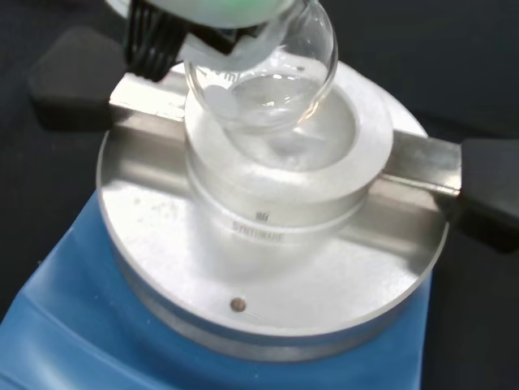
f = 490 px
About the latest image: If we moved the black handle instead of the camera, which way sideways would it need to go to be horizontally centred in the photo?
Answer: Right
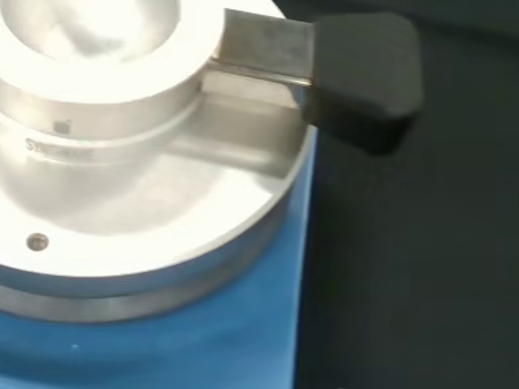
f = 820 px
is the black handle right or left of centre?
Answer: Right
